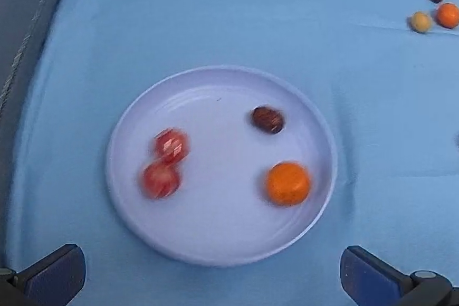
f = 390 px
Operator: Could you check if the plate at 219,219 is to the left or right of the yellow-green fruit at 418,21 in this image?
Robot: Left
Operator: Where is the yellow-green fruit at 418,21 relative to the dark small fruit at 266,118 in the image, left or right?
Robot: Right
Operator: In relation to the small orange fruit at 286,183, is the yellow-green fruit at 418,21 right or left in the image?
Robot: Right
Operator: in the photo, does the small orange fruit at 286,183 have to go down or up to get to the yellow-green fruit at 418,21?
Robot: Up
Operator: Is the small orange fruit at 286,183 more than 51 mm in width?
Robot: No
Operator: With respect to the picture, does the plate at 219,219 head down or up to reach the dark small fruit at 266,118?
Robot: Up
